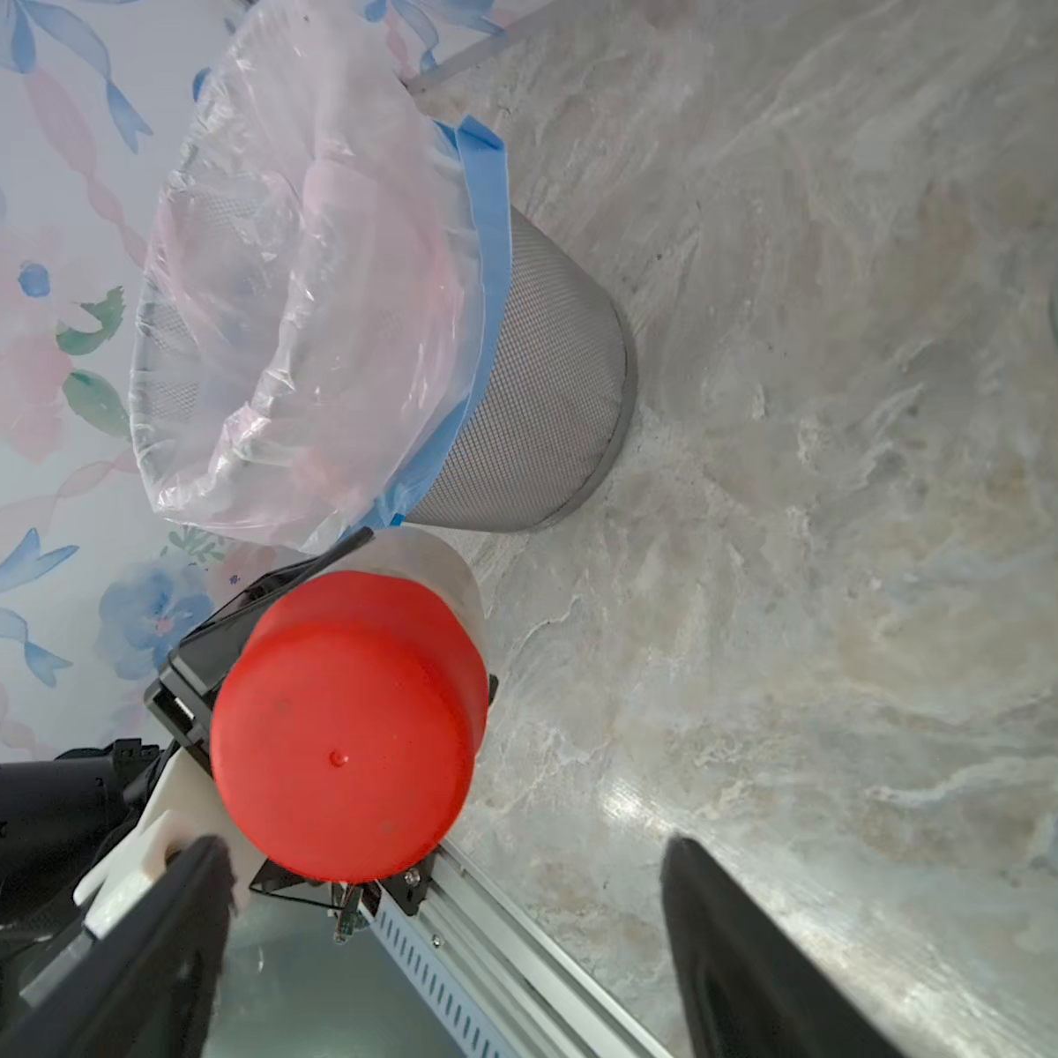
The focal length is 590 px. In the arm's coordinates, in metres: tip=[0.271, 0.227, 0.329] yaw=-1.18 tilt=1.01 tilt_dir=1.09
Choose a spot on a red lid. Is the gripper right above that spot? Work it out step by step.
Red lid: at (352, 703)
Where the gripper would land: (896, 746)
Gap right in the picture ≈ -0.038 m
Gap up in the picture ≈ 0.022 m
Picture right, in the arm's axes = (cos(yaw), sin(yaw)) = (cos(-1.18), sin(-1.18)) = (0.381, -0.925)
Picture up, in the arm's axes = (-sin(yaw), cos(yaw)) = (0.925, 0.381)
Move = gap right · picture right + gap up · picture up = -0.038 · (0.381, -0.925) + 0.022 · (0.925, 0.381) = (0.006, 0.044) m
Target = tip + move = (0.271, 0.227) + (0.006, 0.044) = (0.277, 0.271) m
Length of the move = √(0.006² + 0.044²) = 0.044 m
Lined up (within 0.02 m)? 0.044 ≥ 0.02, so no
